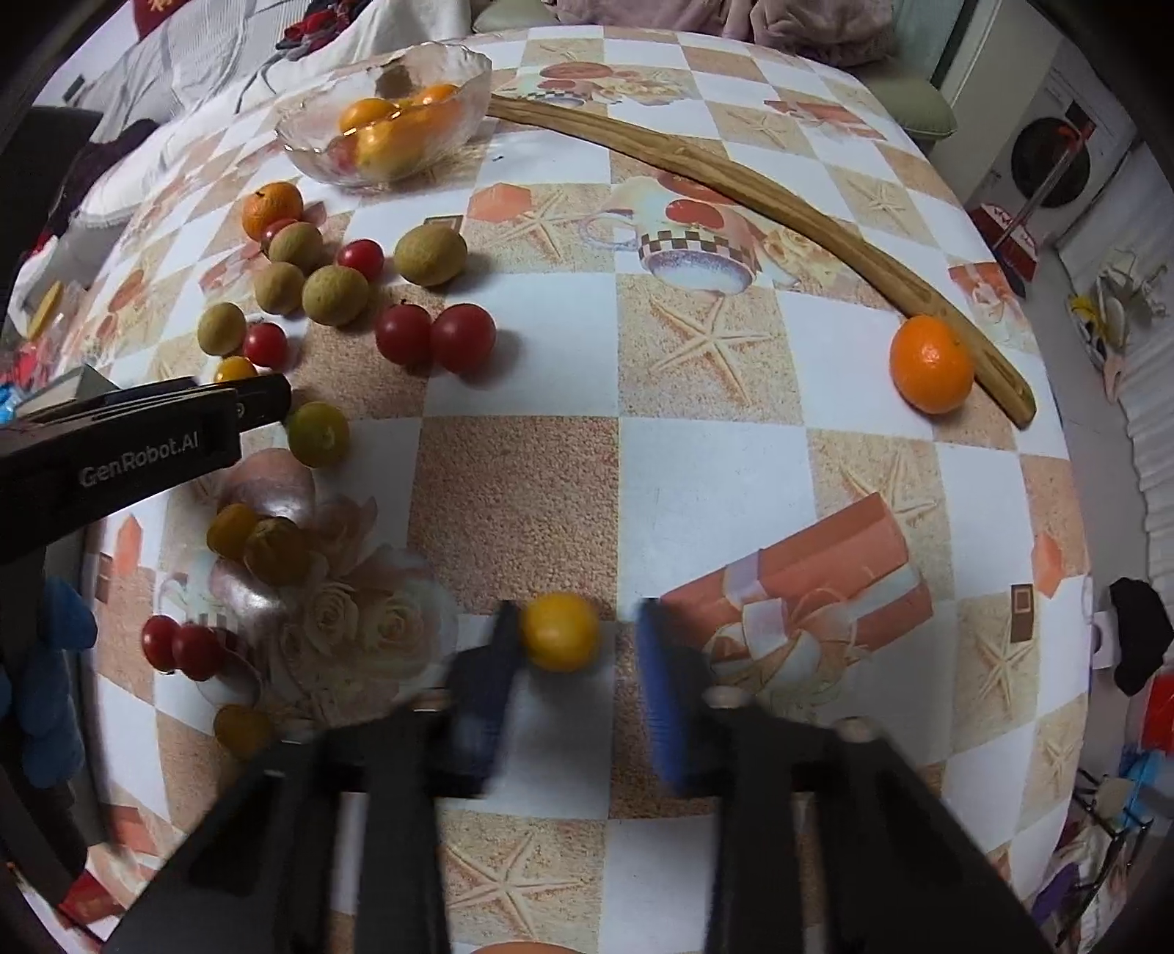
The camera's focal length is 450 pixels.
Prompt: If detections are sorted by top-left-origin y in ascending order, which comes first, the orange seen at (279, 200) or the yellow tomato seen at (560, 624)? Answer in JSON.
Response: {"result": "the orange"}

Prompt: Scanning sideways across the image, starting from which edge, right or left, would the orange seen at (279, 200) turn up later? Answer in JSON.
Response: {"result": "right"}

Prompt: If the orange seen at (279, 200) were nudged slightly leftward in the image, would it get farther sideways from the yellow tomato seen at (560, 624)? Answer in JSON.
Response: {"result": "yes"}

